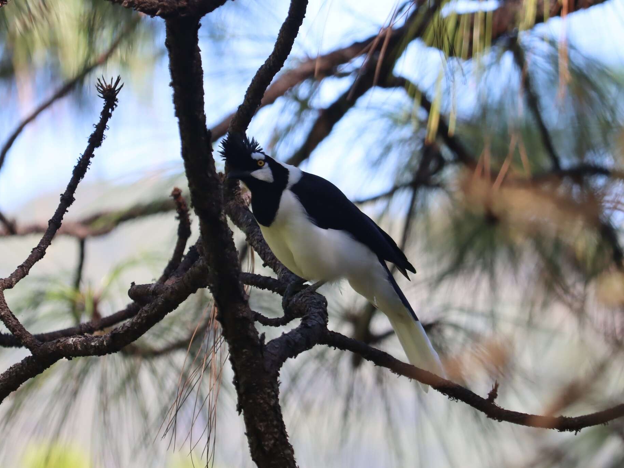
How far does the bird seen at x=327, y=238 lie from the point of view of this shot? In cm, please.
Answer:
104.3 centimeters.
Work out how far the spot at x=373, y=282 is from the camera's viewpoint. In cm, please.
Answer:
109.2 centimeters.
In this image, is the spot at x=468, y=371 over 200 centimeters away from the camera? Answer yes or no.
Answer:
No.
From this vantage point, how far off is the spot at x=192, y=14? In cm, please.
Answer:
63.3 centimeters.
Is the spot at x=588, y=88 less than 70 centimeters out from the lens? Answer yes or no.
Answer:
No.
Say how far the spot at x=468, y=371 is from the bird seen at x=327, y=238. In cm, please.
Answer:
20.6 centimeters.
